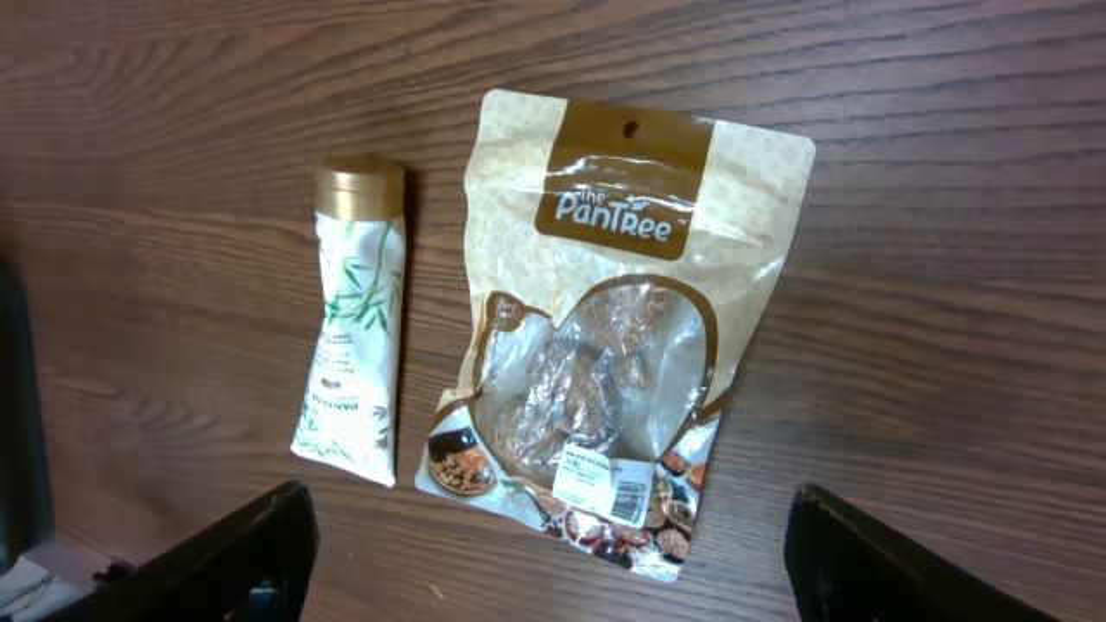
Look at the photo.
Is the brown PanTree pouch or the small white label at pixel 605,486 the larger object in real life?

The brown PanTree pouch

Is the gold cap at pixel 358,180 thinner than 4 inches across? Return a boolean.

True

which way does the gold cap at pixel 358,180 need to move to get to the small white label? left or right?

Right

